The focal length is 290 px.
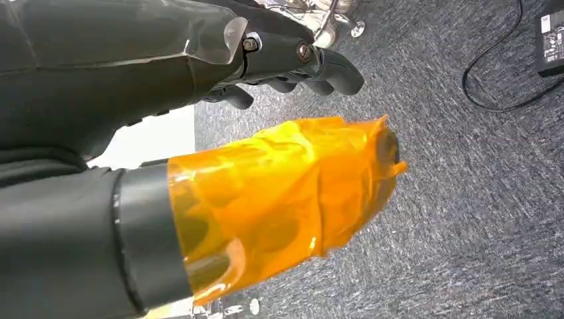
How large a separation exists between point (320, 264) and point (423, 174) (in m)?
0.34

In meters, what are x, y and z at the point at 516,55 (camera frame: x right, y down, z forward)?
(0.355, -0.163, 0.435)

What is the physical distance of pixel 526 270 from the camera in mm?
390

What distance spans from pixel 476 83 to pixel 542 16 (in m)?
0.11

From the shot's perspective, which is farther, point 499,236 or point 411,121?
point 411,121

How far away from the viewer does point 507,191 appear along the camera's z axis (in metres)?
0.42

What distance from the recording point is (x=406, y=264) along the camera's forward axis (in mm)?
529

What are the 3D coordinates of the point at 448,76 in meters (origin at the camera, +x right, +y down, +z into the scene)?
(0.294, -0.154, 0.515)

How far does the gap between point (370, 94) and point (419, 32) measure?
0.15m

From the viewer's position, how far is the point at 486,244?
431 mm

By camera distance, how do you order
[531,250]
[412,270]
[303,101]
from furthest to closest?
[303,101]
[412,270]
[531,250]

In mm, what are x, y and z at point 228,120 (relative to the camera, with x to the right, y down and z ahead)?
(-240, -166, 1170)

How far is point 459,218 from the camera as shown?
46.7 centimetres

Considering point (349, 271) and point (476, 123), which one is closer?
point (476, 123)

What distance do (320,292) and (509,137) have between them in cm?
51.2

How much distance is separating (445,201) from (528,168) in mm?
125

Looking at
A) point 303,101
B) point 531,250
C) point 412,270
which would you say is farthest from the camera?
point 303,101

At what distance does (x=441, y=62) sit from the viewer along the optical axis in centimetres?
52.7

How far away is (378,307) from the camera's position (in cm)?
56.5

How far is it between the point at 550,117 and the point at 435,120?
16.0cm

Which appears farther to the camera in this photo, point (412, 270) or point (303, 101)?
point (303, 101)

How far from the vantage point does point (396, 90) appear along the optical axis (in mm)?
600

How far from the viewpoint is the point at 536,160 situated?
1.310 feet
